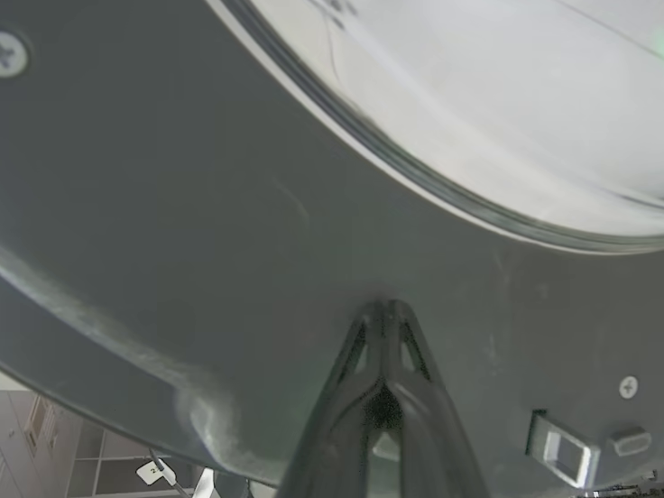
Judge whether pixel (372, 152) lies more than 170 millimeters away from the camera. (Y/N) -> N
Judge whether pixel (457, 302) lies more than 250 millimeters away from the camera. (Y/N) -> N
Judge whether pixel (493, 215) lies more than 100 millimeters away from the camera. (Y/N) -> Y
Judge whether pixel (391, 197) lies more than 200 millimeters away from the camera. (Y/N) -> N
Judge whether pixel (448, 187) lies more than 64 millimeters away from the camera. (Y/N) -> Y
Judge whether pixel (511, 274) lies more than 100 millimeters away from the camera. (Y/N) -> Y
